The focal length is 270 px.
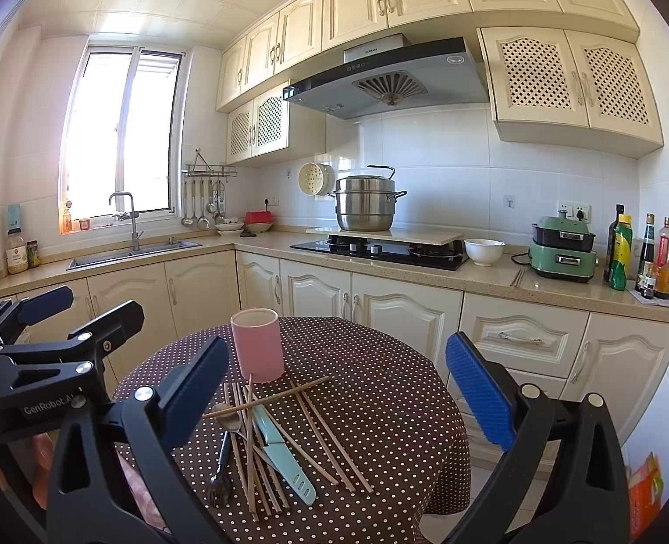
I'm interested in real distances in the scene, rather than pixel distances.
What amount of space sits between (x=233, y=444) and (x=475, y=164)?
54.44 inches

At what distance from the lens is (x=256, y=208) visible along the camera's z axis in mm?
2194

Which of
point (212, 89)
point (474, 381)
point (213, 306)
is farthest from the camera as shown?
point (212, 89)

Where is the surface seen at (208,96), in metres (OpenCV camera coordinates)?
(-1.006, -1.368, 1.637)

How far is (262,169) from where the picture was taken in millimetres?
2123

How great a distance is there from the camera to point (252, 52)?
52.95 inches

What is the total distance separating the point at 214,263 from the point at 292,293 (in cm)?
52.2

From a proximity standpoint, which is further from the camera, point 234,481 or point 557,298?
point 557,298

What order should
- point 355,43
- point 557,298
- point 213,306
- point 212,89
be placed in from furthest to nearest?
point 212,89, point 213,306, point 355,43, point 557,298

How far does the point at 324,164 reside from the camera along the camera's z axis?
169.2cm

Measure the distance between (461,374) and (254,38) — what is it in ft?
7.086

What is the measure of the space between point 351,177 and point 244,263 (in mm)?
750

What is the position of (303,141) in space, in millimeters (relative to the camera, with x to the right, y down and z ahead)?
(-192, -799, 1522)

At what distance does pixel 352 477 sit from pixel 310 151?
1708 millimetres

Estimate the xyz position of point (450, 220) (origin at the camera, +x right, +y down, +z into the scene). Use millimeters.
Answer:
(588, -259, 1264)

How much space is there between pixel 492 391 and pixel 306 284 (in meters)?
1.107

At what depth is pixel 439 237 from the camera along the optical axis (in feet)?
3.414

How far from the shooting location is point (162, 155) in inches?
62.50

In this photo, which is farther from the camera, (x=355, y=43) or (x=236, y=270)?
(x=236, y=270)

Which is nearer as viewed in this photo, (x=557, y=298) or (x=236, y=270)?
(x=557, y=298)

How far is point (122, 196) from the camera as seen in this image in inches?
53.10

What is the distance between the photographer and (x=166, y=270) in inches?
46.82

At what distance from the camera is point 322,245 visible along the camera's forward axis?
1.294 m
